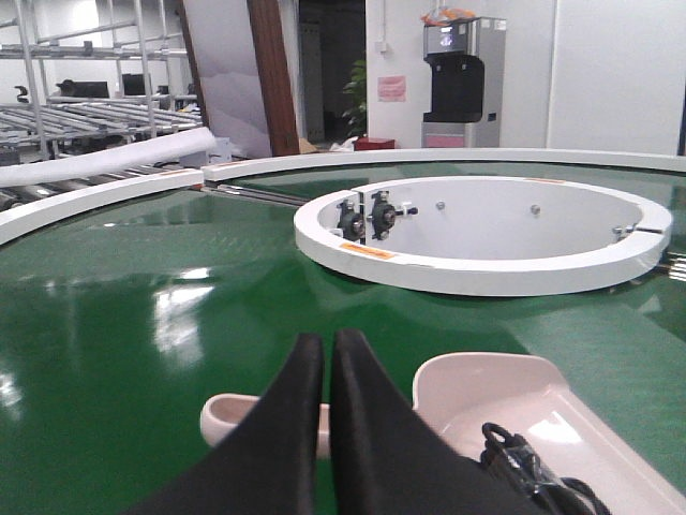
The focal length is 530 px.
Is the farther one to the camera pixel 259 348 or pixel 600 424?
pixel 259 348

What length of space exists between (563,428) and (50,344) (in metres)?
0.482

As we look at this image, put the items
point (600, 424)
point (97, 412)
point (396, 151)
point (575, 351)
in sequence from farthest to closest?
point (396, 151), point (575, 351), point (97, 412), point (600, 424)

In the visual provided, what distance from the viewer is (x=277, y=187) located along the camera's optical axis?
4.390 ft

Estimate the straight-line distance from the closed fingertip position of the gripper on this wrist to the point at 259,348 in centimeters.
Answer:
41.8

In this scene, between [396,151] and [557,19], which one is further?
[557,19]

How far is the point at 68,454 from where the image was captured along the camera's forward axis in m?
0.385

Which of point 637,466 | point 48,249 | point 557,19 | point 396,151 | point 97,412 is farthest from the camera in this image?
point 557,19

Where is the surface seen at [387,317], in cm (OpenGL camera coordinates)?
(6.6, -9.2, -58.1)

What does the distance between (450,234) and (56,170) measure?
1.167 metres

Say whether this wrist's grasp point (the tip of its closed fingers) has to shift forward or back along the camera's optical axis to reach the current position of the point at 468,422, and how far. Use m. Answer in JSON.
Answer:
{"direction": "forward", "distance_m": 0.276}

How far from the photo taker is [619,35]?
10.102ft

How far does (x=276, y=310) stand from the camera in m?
0.607

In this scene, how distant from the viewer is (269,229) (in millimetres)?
938

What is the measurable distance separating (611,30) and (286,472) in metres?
3.665

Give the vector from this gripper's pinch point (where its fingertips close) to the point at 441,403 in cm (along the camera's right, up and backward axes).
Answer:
(8.3, -9.5, -26.7)

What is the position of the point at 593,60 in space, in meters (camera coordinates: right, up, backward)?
(1.598, 1.039, -3.194)

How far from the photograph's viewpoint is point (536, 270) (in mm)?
603

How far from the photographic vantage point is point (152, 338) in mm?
551

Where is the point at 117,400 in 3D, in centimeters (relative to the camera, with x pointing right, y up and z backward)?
(-17.6, -14.0, -44.6)

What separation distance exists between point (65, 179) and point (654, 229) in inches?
58.57

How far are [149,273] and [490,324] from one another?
0.459 m

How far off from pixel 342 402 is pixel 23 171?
176.2 cm

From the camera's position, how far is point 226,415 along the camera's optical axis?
0.281 metres

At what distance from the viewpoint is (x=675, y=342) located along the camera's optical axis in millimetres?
507

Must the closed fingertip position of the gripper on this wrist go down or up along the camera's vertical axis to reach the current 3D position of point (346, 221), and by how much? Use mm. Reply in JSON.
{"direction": "up", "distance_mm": 52}
